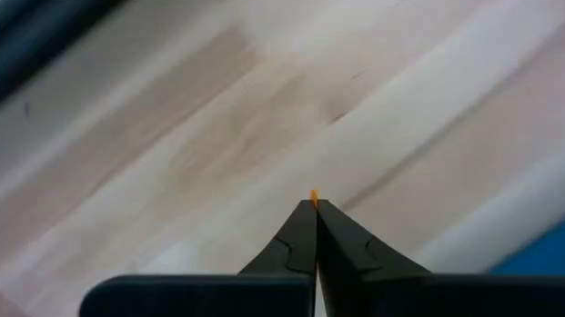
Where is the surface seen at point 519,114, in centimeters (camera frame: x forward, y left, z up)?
(14.5, -11.9, 2.2)

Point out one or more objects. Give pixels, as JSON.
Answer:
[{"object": "brush", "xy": [313, 197]}]

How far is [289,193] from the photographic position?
14.5 centimetres

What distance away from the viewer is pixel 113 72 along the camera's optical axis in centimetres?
12.6

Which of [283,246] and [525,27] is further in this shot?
[525,27]

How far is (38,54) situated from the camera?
0.12 m

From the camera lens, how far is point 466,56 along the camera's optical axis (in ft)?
0.45

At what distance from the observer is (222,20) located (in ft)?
0.41

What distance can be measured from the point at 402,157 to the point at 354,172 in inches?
0.99

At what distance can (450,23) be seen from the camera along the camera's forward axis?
0.13 meters

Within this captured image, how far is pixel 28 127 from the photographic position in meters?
0.13

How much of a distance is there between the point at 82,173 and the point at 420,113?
0.527 ft

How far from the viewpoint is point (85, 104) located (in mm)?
128

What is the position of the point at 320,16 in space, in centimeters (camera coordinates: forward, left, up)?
(12.8, -1.7, 6.2)

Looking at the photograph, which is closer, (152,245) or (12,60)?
(12,60)

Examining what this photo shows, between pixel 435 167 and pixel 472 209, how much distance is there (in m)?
0.03

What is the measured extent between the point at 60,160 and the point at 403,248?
0.17m

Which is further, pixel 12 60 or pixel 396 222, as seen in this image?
pixel 396 222
